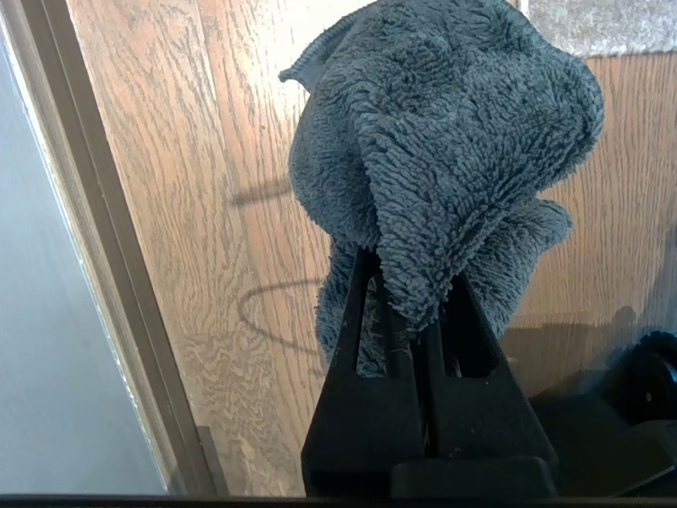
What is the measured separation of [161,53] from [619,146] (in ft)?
1.471

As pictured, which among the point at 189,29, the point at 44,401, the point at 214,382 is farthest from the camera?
the point at 214,382

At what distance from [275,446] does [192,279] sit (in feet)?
0.872

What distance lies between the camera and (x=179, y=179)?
48.6 cm

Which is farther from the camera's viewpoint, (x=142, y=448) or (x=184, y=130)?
(x=142, y=448)

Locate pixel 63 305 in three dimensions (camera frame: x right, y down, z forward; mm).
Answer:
(-241, 45, 417)

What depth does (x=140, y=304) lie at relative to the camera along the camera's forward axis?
1.703 ft

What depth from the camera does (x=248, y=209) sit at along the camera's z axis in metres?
0.495

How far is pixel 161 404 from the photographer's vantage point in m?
0.551

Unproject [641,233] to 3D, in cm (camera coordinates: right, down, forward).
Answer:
(32.5, -2.1, 47.6)

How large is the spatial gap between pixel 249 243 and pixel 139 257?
12.2cm

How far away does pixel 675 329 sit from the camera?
0.519 m

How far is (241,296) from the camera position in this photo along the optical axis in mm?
539

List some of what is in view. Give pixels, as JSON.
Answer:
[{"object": "cloth", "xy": [441, 140]}]

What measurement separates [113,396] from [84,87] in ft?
0.999

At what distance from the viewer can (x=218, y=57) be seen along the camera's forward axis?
0.436 meters

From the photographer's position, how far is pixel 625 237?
1.572 ft

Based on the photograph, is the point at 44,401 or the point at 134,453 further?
the point at 134,453
